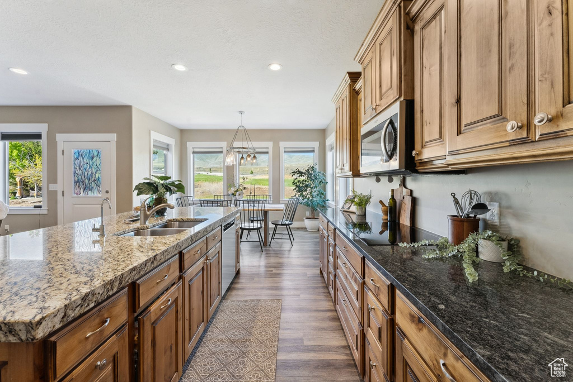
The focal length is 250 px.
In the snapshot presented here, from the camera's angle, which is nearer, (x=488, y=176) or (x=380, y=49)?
(x=488, y=176)

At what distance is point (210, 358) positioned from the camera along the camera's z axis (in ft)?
5.88

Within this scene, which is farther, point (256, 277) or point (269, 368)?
point (256, 277)

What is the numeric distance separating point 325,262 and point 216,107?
11.3 feet

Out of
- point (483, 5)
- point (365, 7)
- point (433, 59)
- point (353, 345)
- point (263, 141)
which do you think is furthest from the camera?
point (263, 141)

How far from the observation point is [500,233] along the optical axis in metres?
1.25

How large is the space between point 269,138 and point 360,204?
427 cm

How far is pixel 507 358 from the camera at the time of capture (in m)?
0.54

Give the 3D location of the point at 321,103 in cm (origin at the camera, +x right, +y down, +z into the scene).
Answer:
(62, -156, 446)

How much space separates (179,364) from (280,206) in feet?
11.6

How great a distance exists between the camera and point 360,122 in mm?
2729

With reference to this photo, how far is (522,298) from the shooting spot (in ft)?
2.68

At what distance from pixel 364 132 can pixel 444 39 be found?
0.98m

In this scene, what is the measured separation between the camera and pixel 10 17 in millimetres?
2176

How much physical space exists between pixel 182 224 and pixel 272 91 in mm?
2518

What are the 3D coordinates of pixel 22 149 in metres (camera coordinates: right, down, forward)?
(-4.95, -0.77, 4.73)

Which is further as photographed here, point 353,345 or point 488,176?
point 353,345

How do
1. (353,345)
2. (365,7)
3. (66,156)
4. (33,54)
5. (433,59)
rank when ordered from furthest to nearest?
(66,156) > (33,54) > (365,7) > (353,345) > (433,59)

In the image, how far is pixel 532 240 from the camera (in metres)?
1.09

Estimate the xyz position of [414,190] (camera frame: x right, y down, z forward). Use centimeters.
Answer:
(109, 0, 215)

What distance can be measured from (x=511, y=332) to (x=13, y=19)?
3.83m

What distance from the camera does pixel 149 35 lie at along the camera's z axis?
95.0 inches

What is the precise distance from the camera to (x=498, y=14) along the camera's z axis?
871 mm
